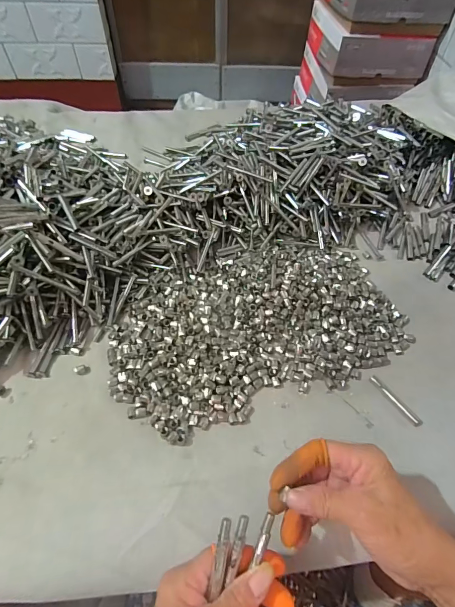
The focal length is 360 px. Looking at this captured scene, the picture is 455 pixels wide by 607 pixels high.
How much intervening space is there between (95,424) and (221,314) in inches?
7.54

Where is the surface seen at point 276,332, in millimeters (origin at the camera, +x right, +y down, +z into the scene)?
(64, 36, 467)

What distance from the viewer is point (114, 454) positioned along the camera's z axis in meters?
0.40

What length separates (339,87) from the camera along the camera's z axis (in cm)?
106.3

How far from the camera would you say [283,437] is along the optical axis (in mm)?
404

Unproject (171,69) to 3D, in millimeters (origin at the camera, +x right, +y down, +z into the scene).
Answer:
(-233, -988, 1437)

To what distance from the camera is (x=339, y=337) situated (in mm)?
452

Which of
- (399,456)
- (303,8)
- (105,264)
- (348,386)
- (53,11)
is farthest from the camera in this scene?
(303,8)

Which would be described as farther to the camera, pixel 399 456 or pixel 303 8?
pixel 303 8

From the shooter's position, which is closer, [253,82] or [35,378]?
[35,378]

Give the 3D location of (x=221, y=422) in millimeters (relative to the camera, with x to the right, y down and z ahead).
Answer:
(-6, 131, 412)

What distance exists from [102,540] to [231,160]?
521mm

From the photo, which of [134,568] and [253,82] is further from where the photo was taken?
[253,82]

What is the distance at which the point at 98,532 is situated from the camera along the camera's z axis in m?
0.36

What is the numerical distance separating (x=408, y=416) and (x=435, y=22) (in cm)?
111.8

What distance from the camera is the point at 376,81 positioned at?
3.430 ft

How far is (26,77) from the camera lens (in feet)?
4.46

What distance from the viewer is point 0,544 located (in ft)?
1.14

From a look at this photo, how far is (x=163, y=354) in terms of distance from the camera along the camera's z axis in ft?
1.45

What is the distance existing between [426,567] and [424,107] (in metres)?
0.70

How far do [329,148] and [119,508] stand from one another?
56.4 centimetres

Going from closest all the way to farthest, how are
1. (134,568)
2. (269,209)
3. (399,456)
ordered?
(134,568)
(399,456)
(269,209)

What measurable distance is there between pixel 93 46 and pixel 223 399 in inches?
57.86
